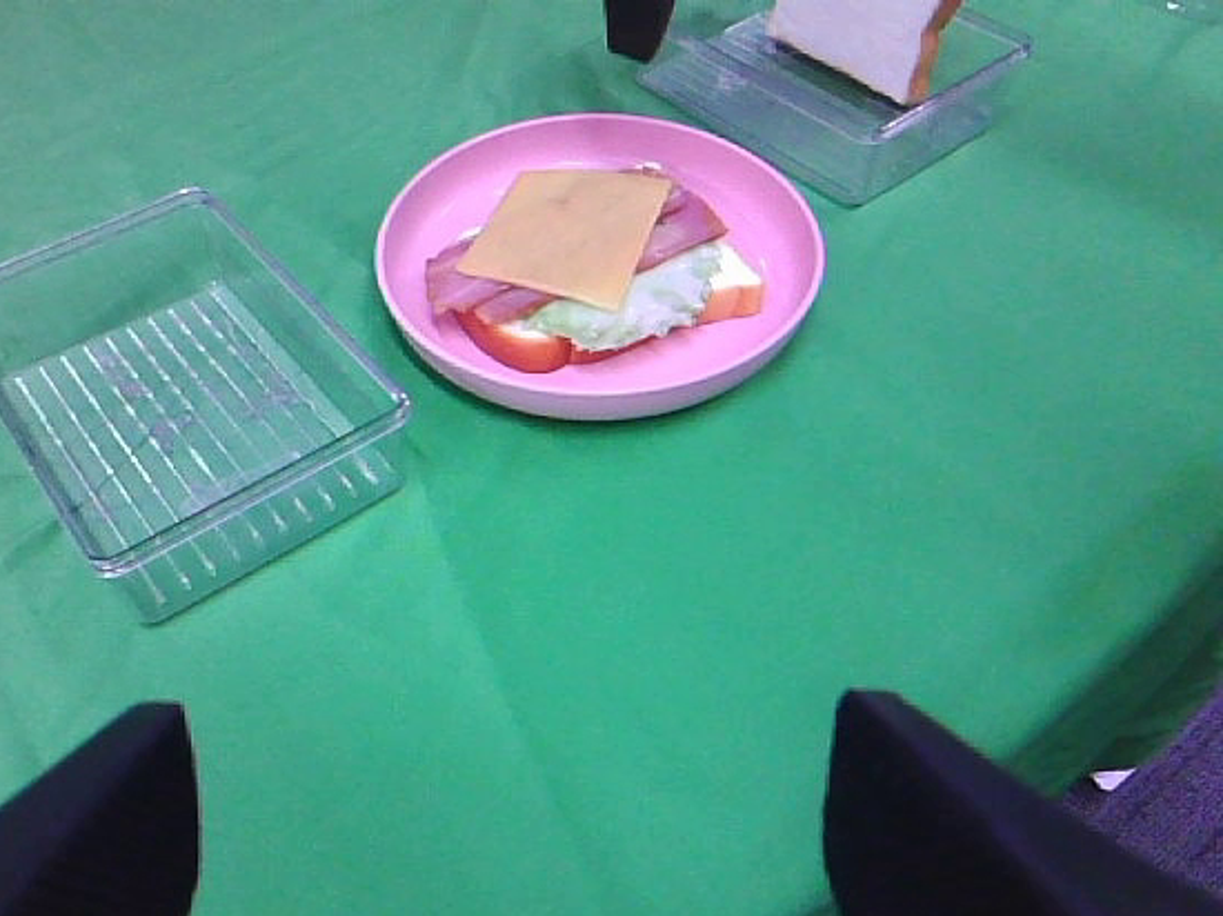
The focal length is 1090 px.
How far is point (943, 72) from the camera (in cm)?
63.1
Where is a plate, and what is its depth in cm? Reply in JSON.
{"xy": [681, 367], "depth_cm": 50.1}
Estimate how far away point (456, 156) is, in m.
0.569
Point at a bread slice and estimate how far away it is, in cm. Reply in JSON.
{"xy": [883, 43], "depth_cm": 62.5}
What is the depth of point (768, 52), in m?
0.679
